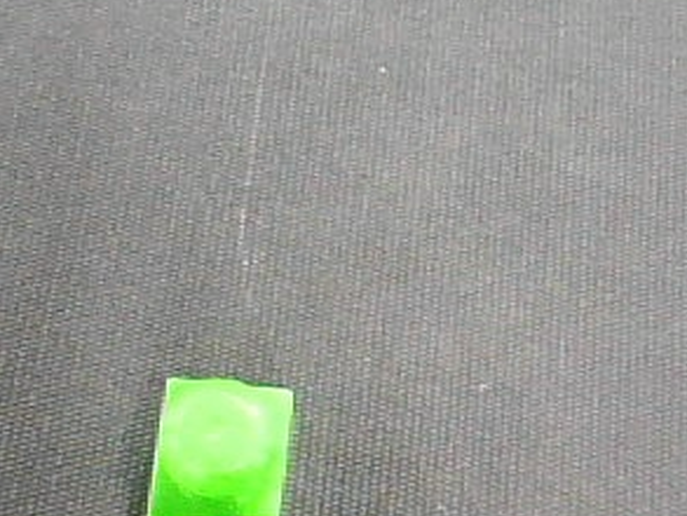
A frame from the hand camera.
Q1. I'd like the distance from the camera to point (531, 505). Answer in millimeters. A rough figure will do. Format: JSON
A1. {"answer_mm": 304}

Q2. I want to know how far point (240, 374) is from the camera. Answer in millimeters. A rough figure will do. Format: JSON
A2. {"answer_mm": 312}

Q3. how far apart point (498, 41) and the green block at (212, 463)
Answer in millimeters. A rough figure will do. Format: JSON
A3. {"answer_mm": 161}

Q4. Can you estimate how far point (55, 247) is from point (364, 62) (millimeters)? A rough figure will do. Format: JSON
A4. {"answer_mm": 104}

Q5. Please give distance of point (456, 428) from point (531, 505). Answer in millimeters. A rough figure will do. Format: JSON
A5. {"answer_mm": 28}

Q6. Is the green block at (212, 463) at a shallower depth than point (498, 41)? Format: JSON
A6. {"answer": true}

